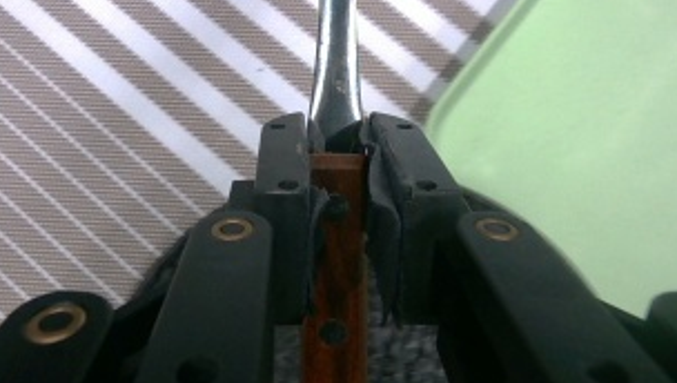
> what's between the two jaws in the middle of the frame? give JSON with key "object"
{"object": "utensil with a wooden handle and metal shaft"}
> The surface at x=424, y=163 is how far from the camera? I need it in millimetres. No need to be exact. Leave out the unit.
93
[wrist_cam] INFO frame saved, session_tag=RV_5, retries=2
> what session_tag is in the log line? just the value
RV_5
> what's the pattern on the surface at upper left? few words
diagonal white stripes on grey-brown
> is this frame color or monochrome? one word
Color
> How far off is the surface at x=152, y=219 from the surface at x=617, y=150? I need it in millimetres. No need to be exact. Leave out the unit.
205
